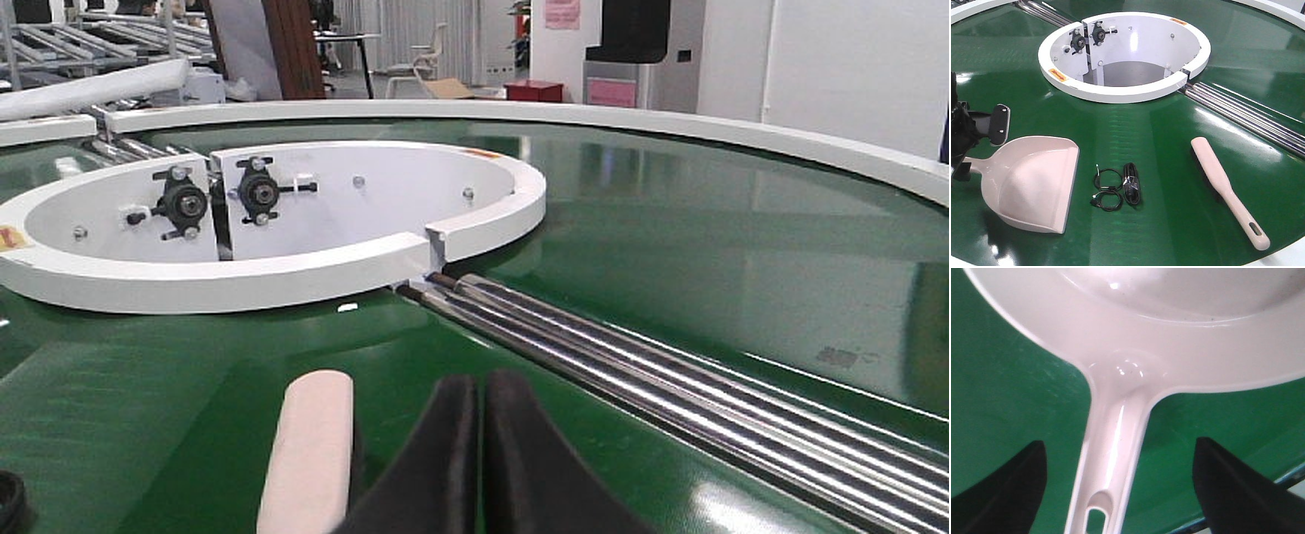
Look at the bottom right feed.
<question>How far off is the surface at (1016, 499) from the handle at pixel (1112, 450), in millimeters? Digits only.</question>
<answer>59</answer>
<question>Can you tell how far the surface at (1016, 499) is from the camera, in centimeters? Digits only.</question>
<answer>9.0</answer>
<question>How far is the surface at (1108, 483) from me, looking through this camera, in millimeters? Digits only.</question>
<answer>146</answer>
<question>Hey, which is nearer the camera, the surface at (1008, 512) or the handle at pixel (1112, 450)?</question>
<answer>surface at (1008, 512)</answer>
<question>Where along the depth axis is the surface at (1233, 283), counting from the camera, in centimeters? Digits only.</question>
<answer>15.6</answer>
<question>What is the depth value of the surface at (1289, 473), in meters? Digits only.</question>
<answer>0.202</answer>
